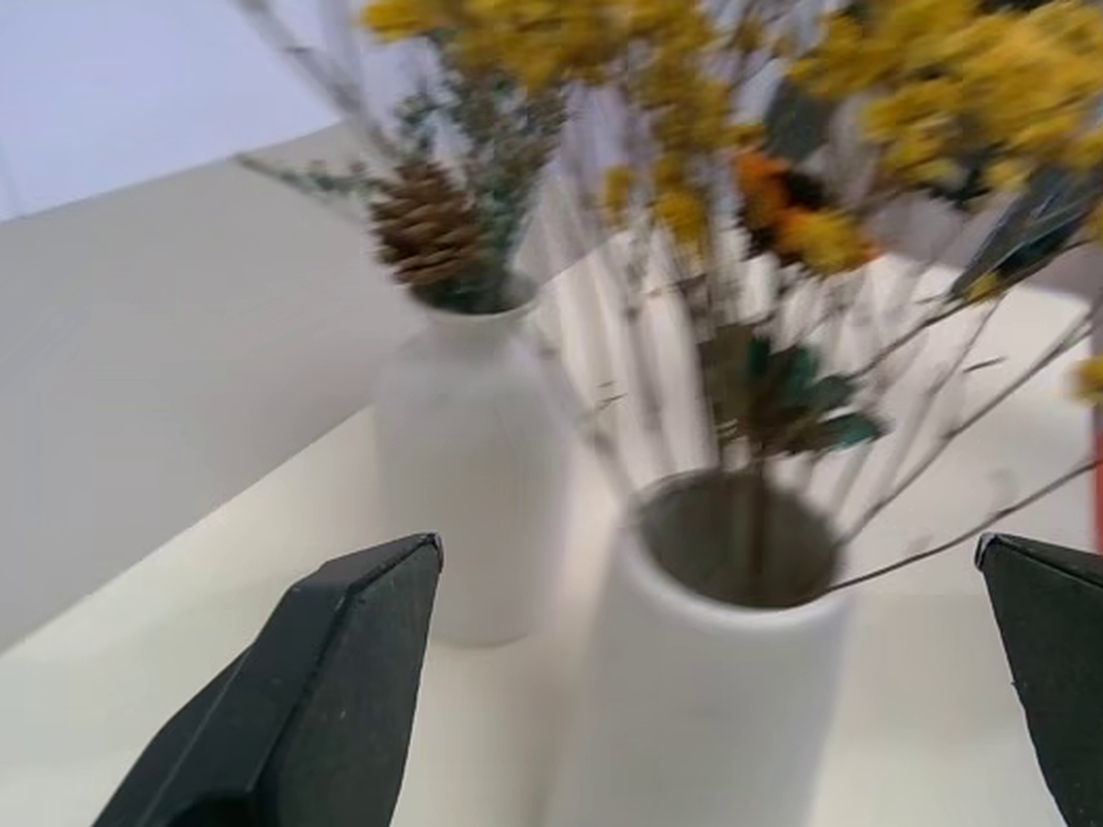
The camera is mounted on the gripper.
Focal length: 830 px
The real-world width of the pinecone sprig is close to 3.4 cm.
